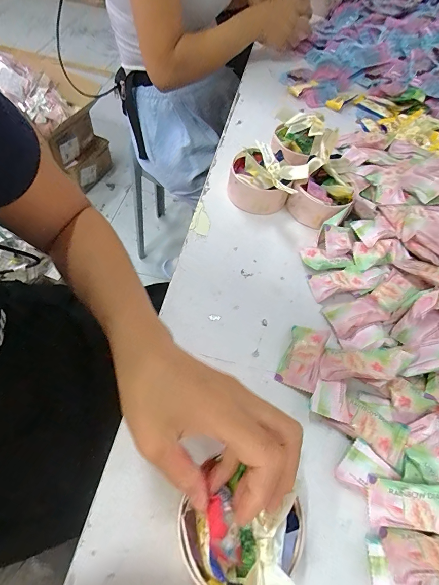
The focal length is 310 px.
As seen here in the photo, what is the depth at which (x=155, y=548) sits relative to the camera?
0.22 metres

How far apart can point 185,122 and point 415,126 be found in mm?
486

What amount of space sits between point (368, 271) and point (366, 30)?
0.73 m

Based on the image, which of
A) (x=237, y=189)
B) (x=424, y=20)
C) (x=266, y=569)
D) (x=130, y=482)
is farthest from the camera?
(x=424, y=20)

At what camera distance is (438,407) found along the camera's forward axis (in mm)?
268

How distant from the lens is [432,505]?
22.4 centimetres

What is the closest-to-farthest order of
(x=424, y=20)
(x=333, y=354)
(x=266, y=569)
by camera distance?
(x=266, y=569), (x=333, y=354), (x=424, y=20)

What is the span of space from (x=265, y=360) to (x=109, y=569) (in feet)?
0.65

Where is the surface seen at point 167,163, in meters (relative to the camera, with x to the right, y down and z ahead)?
(-0.129, -0.319, 0.764)

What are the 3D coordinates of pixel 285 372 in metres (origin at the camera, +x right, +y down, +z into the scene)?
(0.063, 0.077, 0.297)

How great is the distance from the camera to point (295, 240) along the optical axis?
1.287ft

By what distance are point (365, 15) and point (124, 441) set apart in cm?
104.9

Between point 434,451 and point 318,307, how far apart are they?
0.530 ft

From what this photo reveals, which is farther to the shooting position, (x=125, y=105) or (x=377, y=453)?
(x=125, y=105)

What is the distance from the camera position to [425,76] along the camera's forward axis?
2.025ft

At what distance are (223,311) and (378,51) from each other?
70.3 cm

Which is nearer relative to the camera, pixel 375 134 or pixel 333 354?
pixel 333 354

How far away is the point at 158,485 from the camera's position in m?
0.24

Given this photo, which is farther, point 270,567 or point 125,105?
point 125,105

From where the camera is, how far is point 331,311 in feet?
1.11

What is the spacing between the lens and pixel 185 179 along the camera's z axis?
0.79 metres

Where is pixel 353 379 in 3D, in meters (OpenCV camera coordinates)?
(0.132, 0.086, 0.303)

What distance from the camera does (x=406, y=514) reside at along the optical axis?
22.8 centimetres
